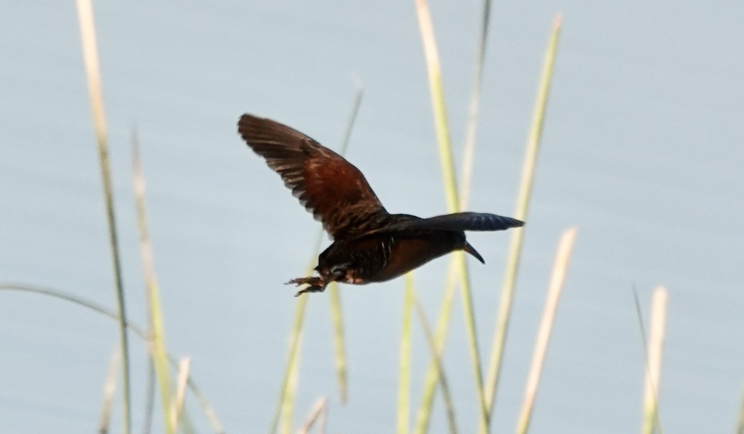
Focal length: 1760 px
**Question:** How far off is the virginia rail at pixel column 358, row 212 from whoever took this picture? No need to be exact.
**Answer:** From where the picture was taken, the virginia rail at pixel column 358, row 212 is about 121 centimetres away.

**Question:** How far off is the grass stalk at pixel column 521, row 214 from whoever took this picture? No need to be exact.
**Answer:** From where the picture was taken, the grass stalk at pixel column 521, row 214 is about 127 centimetres away.

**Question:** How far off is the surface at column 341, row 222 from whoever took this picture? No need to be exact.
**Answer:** From where the picture was taken, the surface at column 341, row 222 is about 121 centimetres away.

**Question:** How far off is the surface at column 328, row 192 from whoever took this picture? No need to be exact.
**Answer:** From where the picture was taken, the surface at column 328, row 192 is about 124 centimetres away.

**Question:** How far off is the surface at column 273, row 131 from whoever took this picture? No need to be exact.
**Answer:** From where the picture was taken, the surface at column 273, row 131 is about 127 centimetres away.

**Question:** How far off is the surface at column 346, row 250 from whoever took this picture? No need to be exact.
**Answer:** From where the picture was taken, the surface at column 346, row 250 is about 112 centimetres away.

